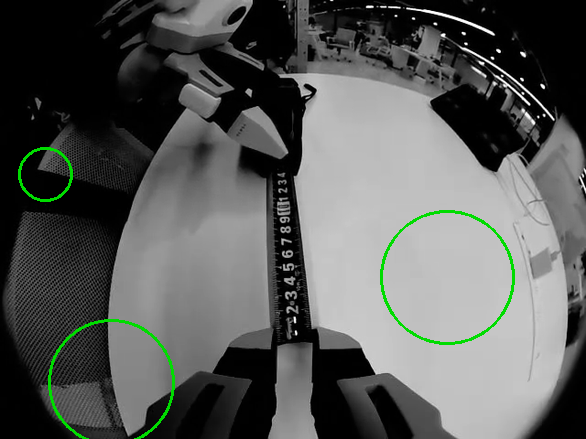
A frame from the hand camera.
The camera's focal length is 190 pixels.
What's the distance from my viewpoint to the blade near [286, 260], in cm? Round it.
13cm

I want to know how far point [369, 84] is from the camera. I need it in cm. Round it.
33cm

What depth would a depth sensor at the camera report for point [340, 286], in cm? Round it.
14cm

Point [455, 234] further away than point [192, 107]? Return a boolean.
true

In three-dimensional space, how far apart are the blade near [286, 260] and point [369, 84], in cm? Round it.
46cm

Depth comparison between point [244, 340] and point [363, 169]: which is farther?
point [363, 169]

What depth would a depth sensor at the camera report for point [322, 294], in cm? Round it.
14cm

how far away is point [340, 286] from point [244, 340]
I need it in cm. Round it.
8cm

